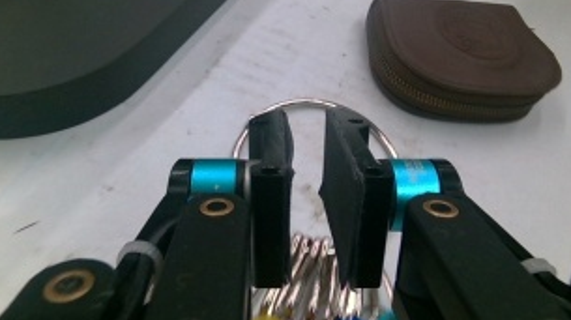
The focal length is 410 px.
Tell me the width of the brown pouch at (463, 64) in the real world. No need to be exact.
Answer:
~11 cm.
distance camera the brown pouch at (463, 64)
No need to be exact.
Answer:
~22 cm.
